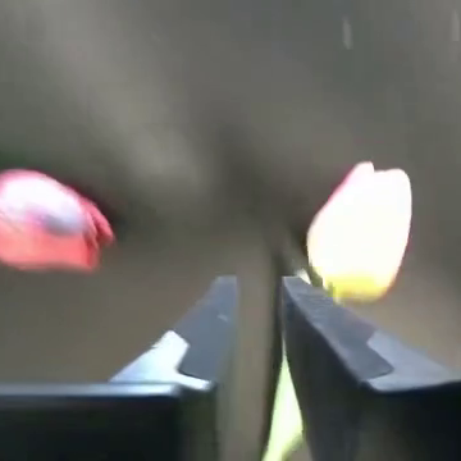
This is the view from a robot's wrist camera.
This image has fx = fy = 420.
Q: How far sideways must you move the gripper to be aligned with the magenta tulip seen at x=40, y=220, in inches? A rough figure will do.
A: left: 3 inches
Q: How far is the pale pink tulip seen at x=361, y=233 from the end effector fingertips, in inches? A rough figure will do.
A: 2 inches
Q: Advance the TCP 2.1 inches along its approach direction: would it remain short of the magenta tulip seen at x=40, y=220?
A: no
